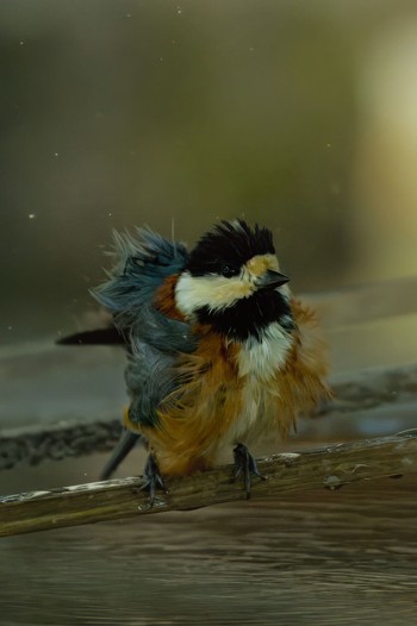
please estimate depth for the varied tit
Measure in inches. 17.6
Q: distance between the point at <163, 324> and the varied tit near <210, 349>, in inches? 0.7
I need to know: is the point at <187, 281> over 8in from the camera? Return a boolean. true
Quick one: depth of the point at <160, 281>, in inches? 18.6
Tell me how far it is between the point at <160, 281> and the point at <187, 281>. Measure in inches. 0.6
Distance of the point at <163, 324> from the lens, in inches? 18.0
